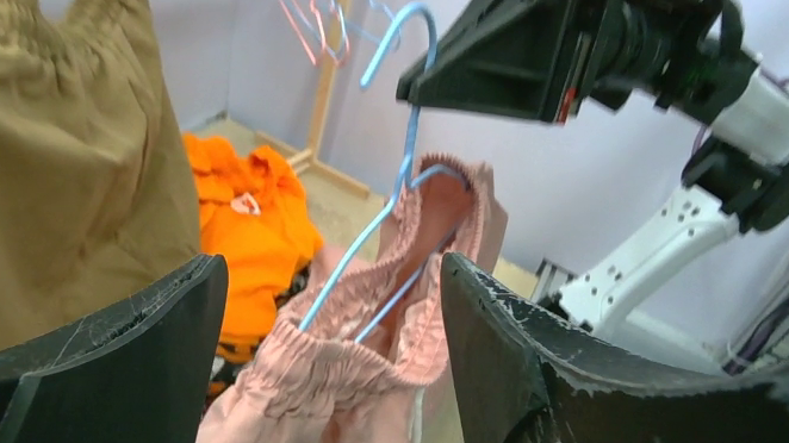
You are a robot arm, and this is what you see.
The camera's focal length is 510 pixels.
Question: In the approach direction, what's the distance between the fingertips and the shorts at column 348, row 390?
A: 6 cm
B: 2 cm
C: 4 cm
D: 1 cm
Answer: B

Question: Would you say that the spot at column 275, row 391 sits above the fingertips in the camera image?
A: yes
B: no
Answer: B

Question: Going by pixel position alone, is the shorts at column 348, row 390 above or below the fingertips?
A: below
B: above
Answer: A

